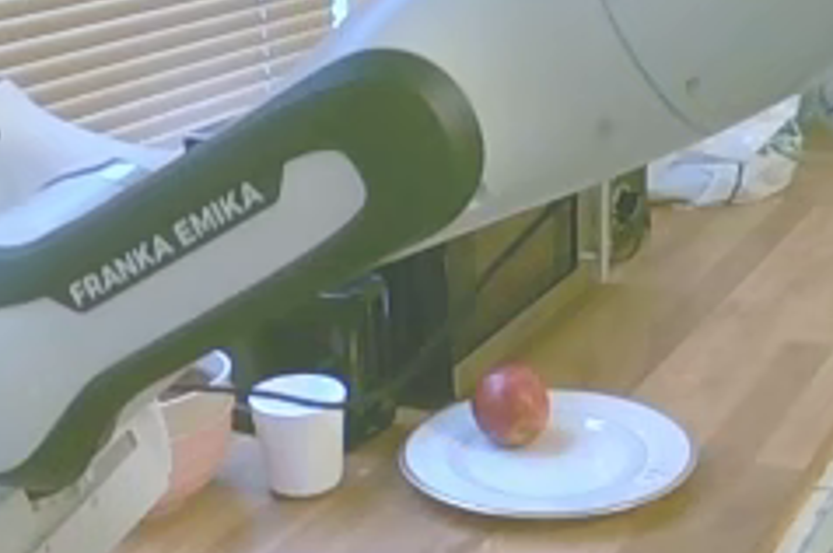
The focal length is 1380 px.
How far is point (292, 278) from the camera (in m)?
0.45
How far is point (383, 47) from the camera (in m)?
0.43
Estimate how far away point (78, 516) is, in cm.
70.7
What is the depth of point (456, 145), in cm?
42.6
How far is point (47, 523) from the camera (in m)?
0.69
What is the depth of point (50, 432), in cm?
50.3
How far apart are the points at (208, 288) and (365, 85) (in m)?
0.09
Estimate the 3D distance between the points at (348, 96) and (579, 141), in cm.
7.6
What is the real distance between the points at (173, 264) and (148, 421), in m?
0.30
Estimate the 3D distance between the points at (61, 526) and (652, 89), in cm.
38.8
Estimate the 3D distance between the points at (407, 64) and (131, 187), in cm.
18.0
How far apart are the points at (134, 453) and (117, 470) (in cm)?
1.8
